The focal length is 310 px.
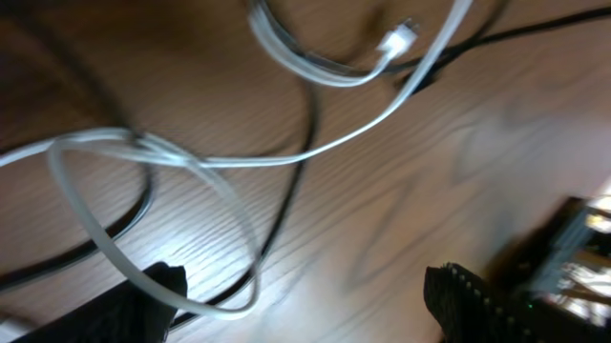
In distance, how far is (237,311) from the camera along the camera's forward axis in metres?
0.20

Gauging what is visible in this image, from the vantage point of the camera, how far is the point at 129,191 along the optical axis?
6.20 inches

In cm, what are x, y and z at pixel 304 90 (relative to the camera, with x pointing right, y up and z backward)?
(-0.3, 5.2, -19.7)

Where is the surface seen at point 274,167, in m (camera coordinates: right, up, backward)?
(-0.021, 0.003, -0.197)

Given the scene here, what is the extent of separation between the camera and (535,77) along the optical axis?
13.24 inches

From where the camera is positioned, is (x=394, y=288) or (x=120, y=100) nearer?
(x=120, y=100)

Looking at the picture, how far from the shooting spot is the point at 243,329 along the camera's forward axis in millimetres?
208

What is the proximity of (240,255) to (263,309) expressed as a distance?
0.05m

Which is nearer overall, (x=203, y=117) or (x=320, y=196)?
(x=203, y=117)

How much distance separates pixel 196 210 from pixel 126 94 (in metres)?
0.07

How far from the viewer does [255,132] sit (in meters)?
0.19

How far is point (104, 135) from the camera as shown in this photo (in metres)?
0.15

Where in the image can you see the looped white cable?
(321, 74)

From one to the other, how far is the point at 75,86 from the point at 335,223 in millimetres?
173

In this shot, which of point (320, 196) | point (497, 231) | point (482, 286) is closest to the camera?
point (482, 286)

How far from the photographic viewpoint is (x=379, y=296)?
0.27 metres

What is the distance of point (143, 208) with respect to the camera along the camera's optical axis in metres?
0.16

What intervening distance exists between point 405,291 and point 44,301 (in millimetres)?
264
